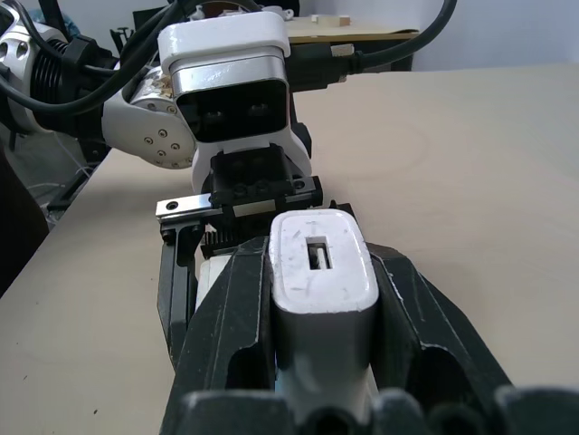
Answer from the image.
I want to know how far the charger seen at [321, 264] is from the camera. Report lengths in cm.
The camera is 7.9 cm from the charger seen at [321, 264].
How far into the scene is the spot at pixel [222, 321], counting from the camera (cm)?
It's 6.1 cm away.
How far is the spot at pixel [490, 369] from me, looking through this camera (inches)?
Around 2.3 in.
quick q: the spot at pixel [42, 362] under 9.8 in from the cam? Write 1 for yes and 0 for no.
1
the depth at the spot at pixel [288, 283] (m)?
0.073 m, roughly.
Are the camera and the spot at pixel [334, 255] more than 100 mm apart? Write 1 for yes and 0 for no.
0
